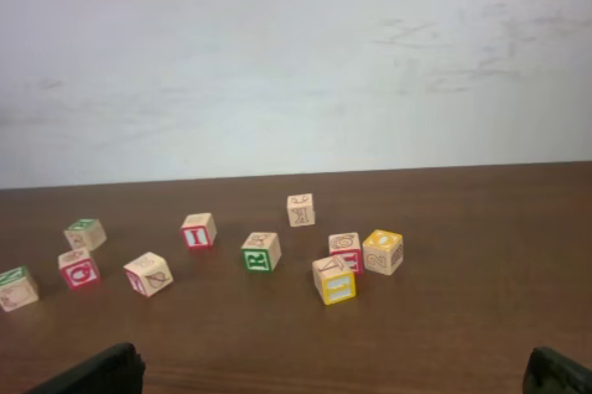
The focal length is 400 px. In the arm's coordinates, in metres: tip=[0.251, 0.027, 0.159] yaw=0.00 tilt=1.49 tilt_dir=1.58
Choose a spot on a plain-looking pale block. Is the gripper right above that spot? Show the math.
Plain-looking pale block: at (14, 286)
Where the gripper would land: below the picture
Error right in the picture ≈ -0.342 m
Error up in the picture ≈ 0.251 m
Picture right, in the arm's axes = (cos(yaw), sin(yaw)) = (cos(0.00), sin(0.00)) = (1.000, 0.000)
Picture up, in the arm's axes = (-sin(yaw), cos(yaw)) = (0.000, 1.000)
Move = error right × picture right + error up × picture up = -0.342 × (1.000, 0.000) + 0.251 × (0.000, 1.000) = (-0.342, 0.251) m
Target = tip + move = (0.251, 0.027) + (-0.342, 0.251) = (-0.091, 0.278) m
Length of the move = √((-0.342)² + 0.251²) = 0.424 m
Lined up (within 0.02 m)? 0.424 ≥ 0.02, so no
